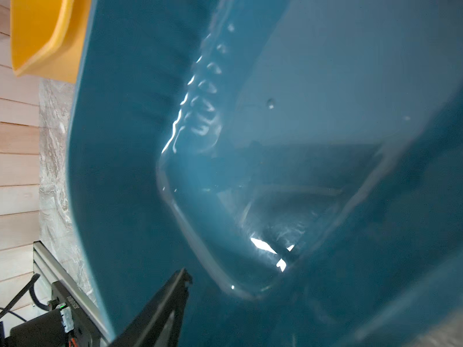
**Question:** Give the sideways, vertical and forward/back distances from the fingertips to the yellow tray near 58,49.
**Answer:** 147 mm to the left / 99 mm up / 105 mm forward

